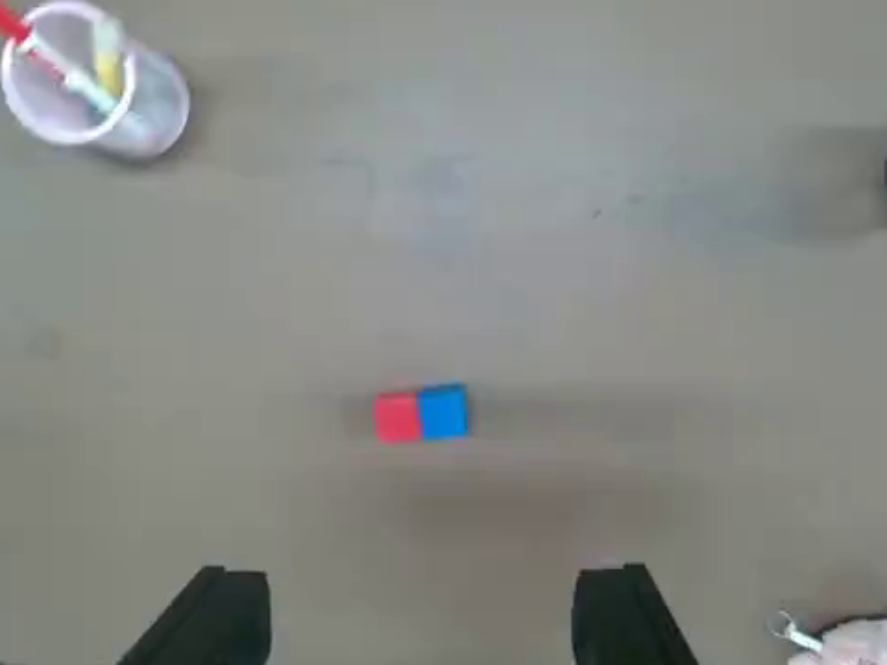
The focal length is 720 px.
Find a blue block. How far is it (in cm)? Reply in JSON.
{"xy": [442, 411], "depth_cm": 56.4}
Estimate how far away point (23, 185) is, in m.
0.59
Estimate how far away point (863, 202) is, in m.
0.57
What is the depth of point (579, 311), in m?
0.59
